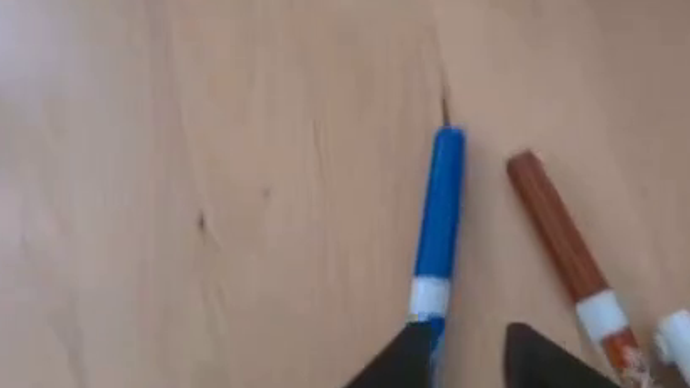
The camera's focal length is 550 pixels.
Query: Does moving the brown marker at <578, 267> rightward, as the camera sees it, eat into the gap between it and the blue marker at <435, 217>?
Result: no
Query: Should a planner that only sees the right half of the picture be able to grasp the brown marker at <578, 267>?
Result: yes
